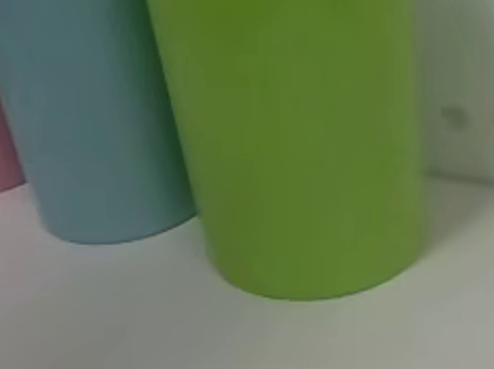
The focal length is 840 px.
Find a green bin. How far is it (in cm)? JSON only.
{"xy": [288, 53], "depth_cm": 43.6}
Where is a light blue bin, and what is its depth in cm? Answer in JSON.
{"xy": [62, 22], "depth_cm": 53.0}
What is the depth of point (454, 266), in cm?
51.6
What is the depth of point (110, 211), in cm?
60.3
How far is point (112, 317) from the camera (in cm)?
53.2
